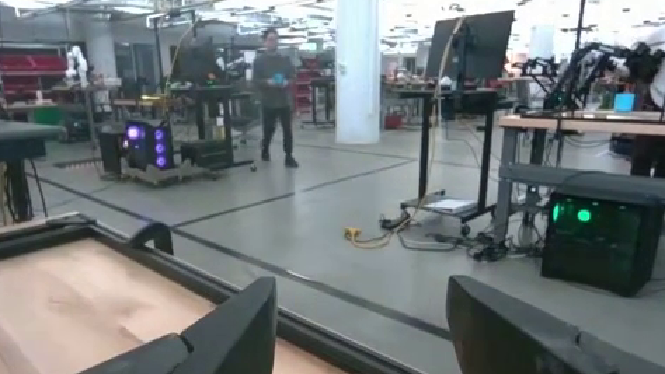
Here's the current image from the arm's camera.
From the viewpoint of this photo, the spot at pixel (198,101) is 453 cm away.
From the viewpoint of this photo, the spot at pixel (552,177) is 258 cm away.
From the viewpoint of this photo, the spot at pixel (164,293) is 54 cm away.
